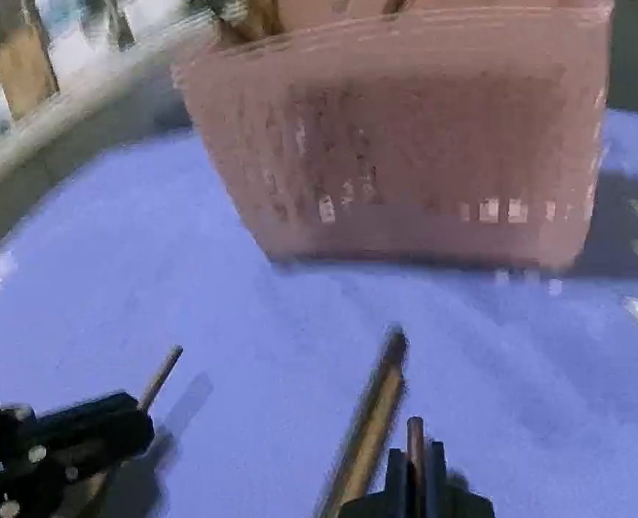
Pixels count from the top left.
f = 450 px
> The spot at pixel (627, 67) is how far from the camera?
Around 61.1 cm.
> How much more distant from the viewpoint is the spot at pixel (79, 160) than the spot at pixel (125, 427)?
Around 56.5 cm.
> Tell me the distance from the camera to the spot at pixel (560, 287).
Around 15.7 cm.
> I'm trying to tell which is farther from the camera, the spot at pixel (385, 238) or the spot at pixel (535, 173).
The spot at pixel (385, 238).
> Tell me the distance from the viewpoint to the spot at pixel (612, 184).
Around 20.1 cm.
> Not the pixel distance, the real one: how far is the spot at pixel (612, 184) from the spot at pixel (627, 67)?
Around 63.3 cm.
